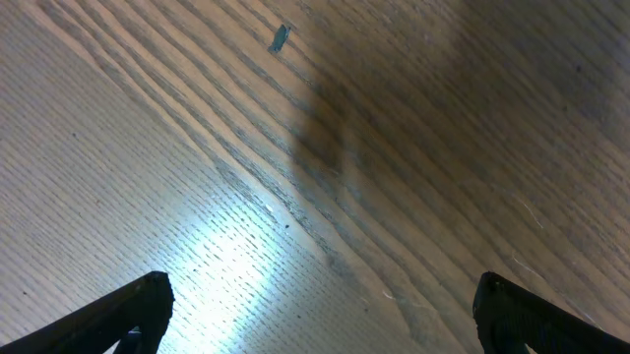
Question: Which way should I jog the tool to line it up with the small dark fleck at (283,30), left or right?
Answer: left

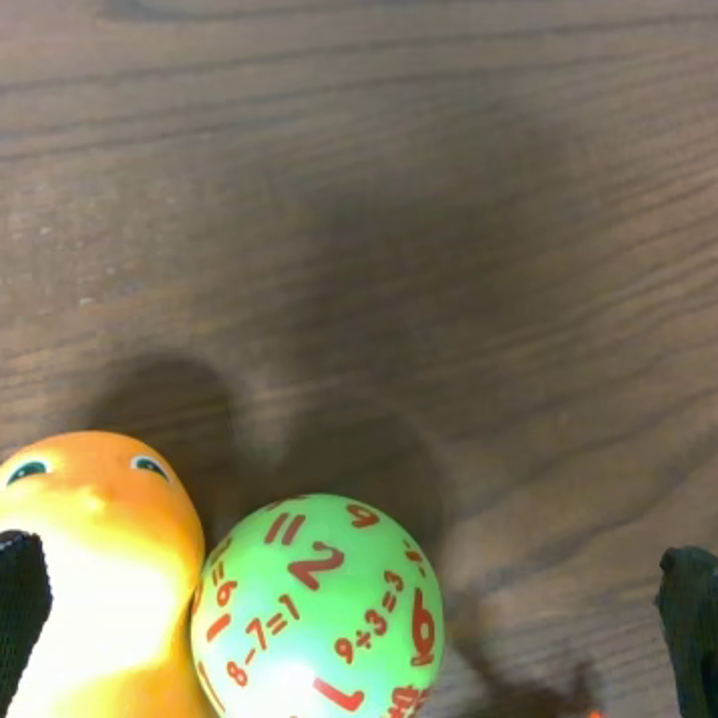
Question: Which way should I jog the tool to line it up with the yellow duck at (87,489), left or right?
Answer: left

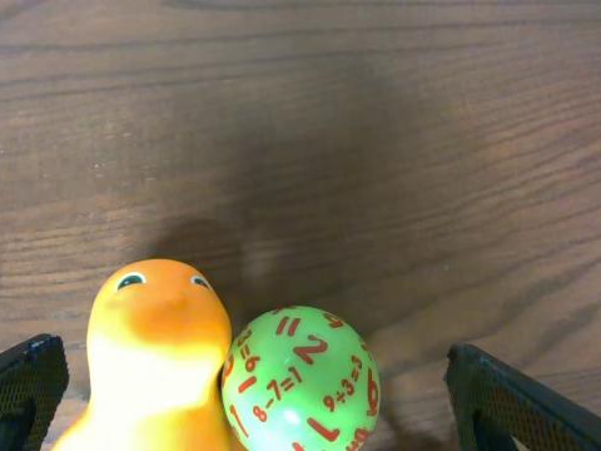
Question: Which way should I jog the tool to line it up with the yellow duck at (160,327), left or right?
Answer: left

